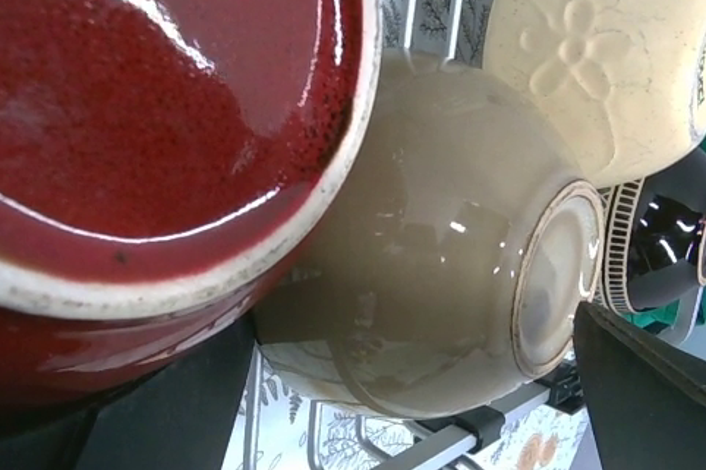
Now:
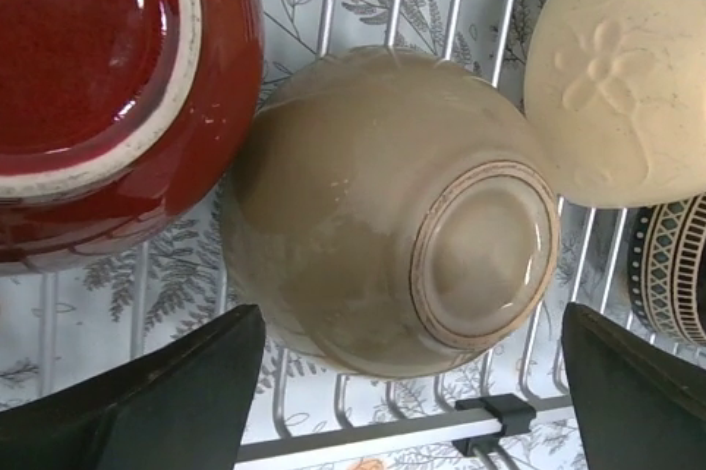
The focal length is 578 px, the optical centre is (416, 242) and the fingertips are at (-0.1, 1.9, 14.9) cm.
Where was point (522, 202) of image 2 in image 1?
[578, 217]
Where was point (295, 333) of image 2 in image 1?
[323, 380]
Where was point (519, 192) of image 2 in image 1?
[579, 208]
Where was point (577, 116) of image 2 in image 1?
[546, 101]
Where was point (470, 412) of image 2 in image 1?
[444, 432]
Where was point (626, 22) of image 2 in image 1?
[597, 2]
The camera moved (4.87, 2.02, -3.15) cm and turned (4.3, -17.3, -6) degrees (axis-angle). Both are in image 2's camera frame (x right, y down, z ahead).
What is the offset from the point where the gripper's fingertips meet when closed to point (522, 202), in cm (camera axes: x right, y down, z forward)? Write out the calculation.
Match in image 1: (578, 217)
Lens distortion: small
Corrected for the turn = (578, 217) rotated by (-4.3, 17.3, 6) degrees = (790, 290)
Parallax in x = 790 − 522 = 268 px
Pixels from centre = 790 − 416 = 374 px
Depth = (focal length × move right − pixels from centre × move ahead) ÷ parallax = (578 × 4.87 − 374 × (-3.15)) ÷ 268 = (2814.86 − (-1178.1)) ÷ 268 = 3992.96 ÷ 268 = 14.9 cm
Right of the camera = (x − centre x) × depth ÷ focal length = (522 − 416) × 14.9 ÷ 578 = 2.7 cm
Down from the camera = (y − centre y) × depth ÷ focal length = (202 − 242) × 14.9 ÷ 578 = -1.0 cm
From the fingertips = (right, down, depth) − fingertips = (2.7, -1.0, 14.9) − (-0.1, 1.9, 14.9) = (2.8, -2.9, 0.0) cm
Would closing now pinch that exact spot? no
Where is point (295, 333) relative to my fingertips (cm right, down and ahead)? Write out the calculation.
Match in image 1: (323, 380)
Lens distortion: small
Corrected for the turn = (323, 380) rotated by (-4.3, 17.3, 6) degrees = (482, 424)
Parallax in x = 482 − 295 = 187 px
Pixels from centre = 482 − 416 = 66 px
Depth = (focal length × move right − pixels from centre × move ahead) ÷ parallax = (578 × 4.87 − 66 × (-3.15)) ÷ 187 = (2814.86 − (-207.9)) ÷ 187 = 3022.76 ÷ 187 = 16.2 cm
Right of the camera = (x − centre x) × depth ÷ focal length = (295 − 416) × 16.2 ÷ 578 = -3.4 cm
Down from the camera = (y − centre y) × depth ÷ focal length = (333 − 242) × 16.2 ÷ 578 = 2.6 cm
From the fingertips = (right, down, depth) − fingertips = (-3.4, 2.6, 16.2) − (-0.1, 1.9, 14.9) = (-3.3, 0.7, 1.3) cm
Would closing now pinch that exact spot? maybe
